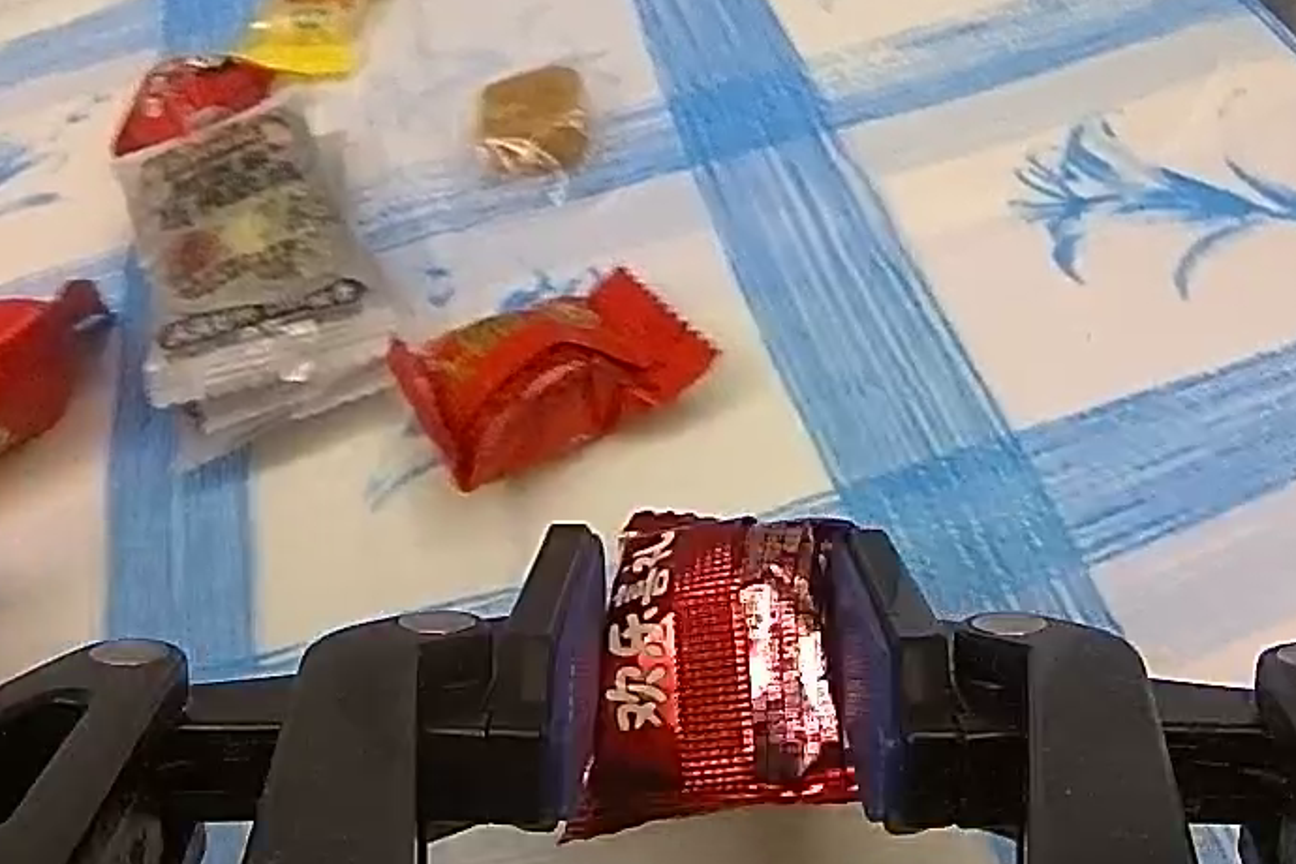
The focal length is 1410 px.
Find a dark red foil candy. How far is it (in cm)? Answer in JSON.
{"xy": [714, 695], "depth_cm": 12.0}
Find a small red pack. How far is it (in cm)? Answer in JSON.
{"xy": [515, 389], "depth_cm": 20.9}
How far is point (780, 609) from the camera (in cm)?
12.5
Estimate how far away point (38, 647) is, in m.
0.201
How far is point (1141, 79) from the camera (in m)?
0.272
